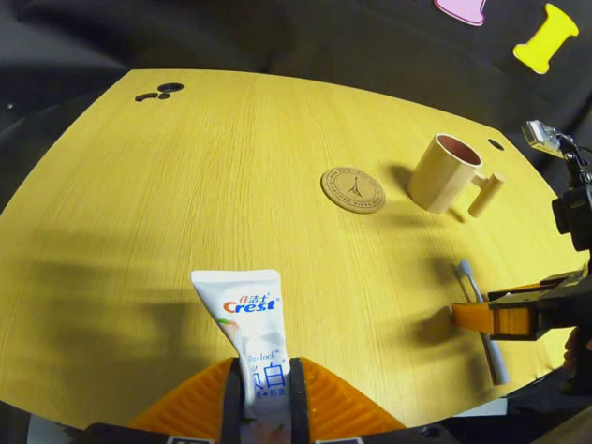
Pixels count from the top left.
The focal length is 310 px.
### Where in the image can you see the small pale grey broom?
No small pale grey broom in view.

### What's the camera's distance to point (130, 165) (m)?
0.353

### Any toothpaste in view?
Yes.

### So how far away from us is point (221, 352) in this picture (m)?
0.225

